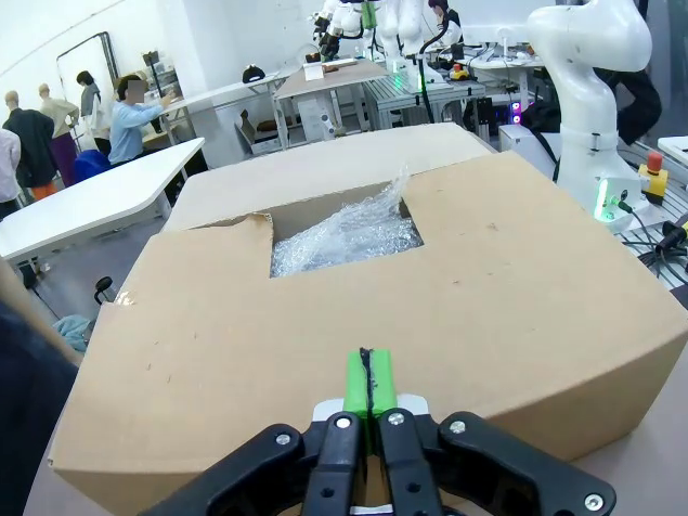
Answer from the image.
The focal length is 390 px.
less depth (pixel x=280, y=207 vs pixel x=467, y=106)	Pixel x=280, y=207.
less depth (pixel x=586, y=205 vs pixel x=151, y=163)	Pixel x=586, y=205.
less depth (pixel x=101, y=79 vs pixel x=671, y=151)	Pixel x=671, y=151.
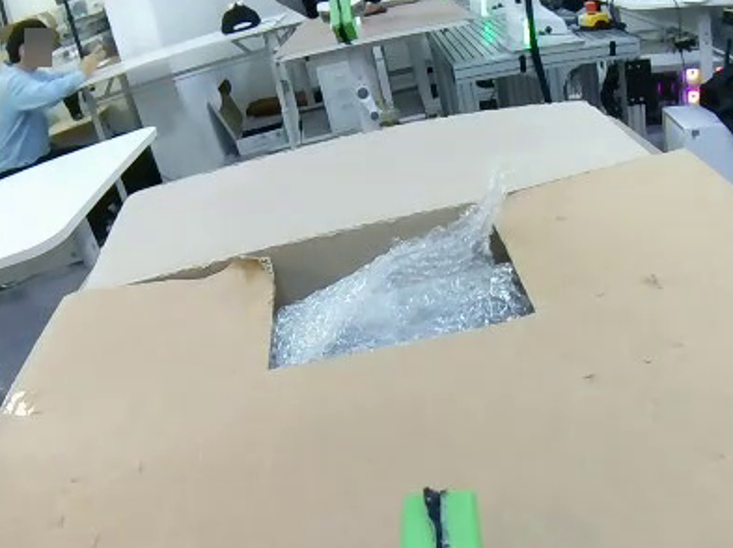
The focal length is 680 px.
less depth (pixel x=429, y=375 vs pixel x=655, y=541)	Pixel x=655, y=541.
less depth (pixel x=433, y=356 vs pixel x=601, y=45)	Pixel x=433, y=356.
less depth (pixel x=92, y=40 vs pixel x=90, y=483)	Pixel x=90, y=483.
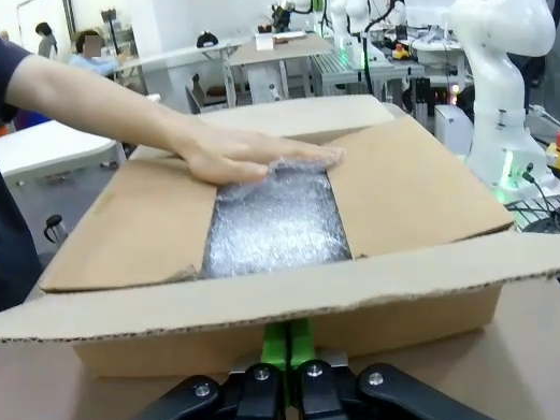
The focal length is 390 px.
less depth (pixel x=60, y=93 vs pixel x=521, y=347)	Pixel x=521, y=347.
less depth (pixel x=450, y=31 vs pixel x=527, y=320)	Pixel x=527, y=320.
less depth (pixel x=69, y=32 vs pixel x=436, y=157)	Pixel x=436, y=157.
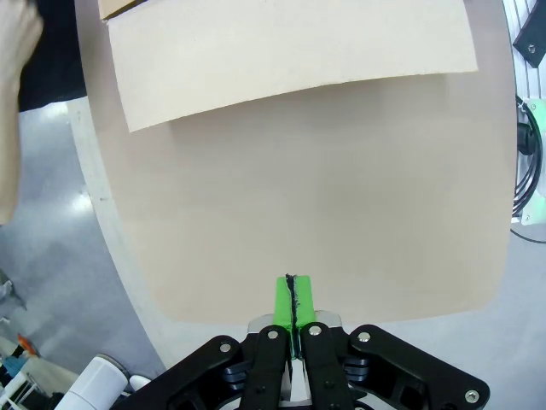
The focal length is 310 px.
less depth (pixel x=74, y=272 vs pixel x=273, y=360)	Pixel x=273, y=360.
less depth (pixel x=315, y=60 vs pixel x=433, y=77)	Pixel x=315, y=60.
less depth (pixel x=438, y=120 vs pixel x=56, y=310)	Pixel x=438, y=120.
